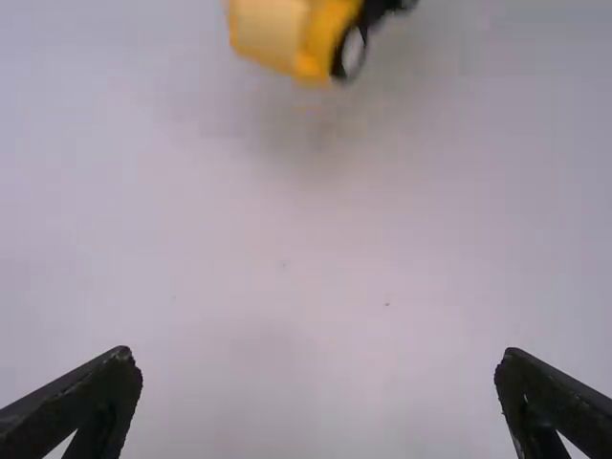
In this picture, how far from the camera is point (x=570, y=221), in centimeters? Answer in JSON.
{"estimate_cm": 19.0}
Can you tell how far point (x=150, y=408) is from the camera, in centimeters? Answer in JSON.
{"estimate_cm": 16.3}
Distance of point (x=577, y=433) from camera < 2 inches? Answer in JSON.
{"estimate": false}
